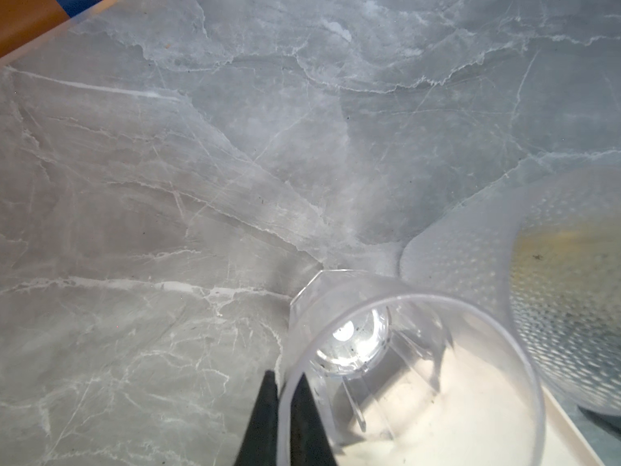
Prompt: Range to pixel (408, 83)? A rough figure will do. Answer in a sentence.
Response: Measured from the camera, pixel (408, 83) is 21 cm away.

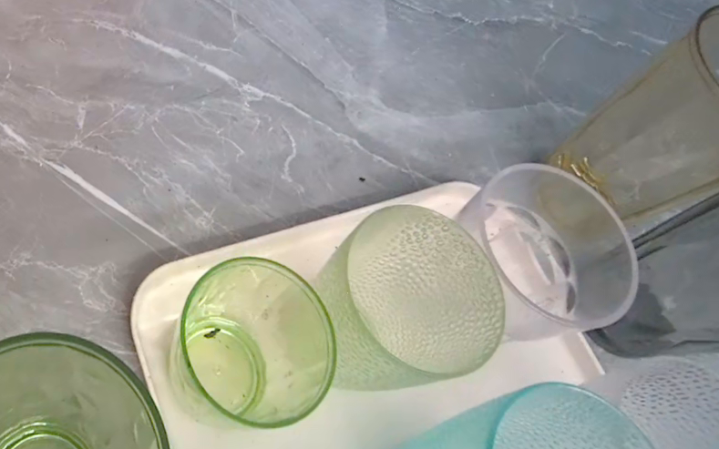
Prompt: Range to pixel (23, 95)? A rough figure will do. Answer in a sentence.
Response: Measured from the camera, pixel (23, 95) is 36 cm away.

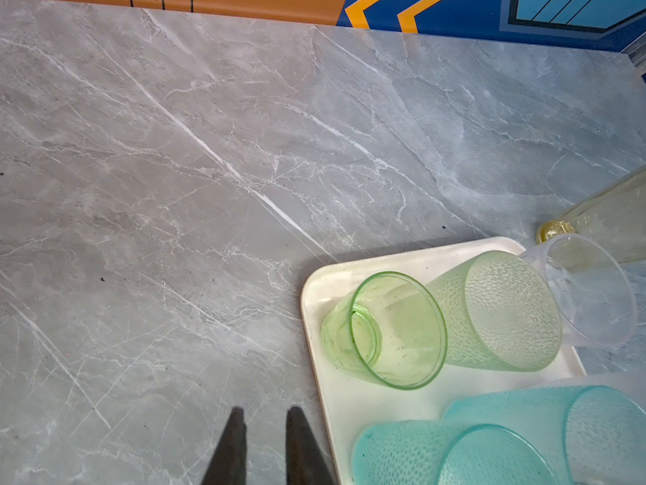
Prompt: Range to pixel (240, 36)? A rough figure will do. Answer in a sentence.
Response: Measured from the camera, pixel (240, 36) is 39 cm away.

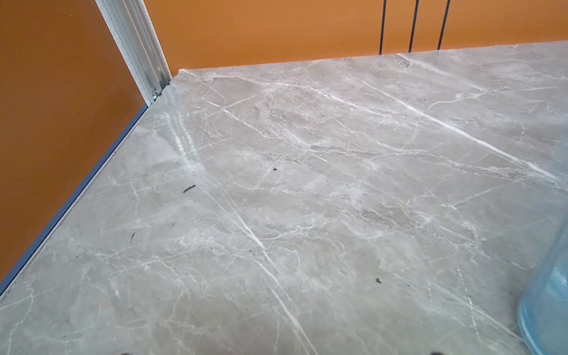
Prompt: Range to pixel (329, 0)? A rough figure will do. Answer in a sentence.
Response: Measured from the camera, pixel (329, 0) is 39 cm away.

